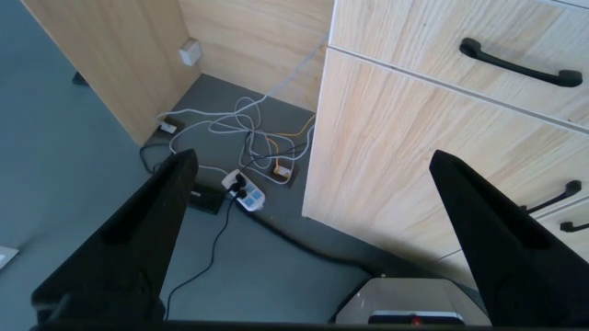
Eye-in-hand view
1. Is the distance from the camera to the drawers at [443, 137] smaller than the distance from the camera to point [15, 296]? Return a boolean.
true
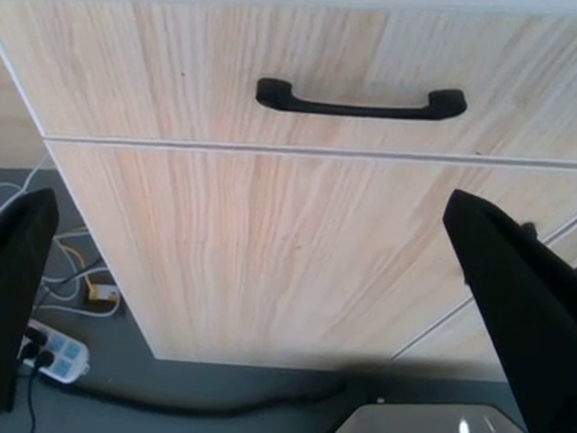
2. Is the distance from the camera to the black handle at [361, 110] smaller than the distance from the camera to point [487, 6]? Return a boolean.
false
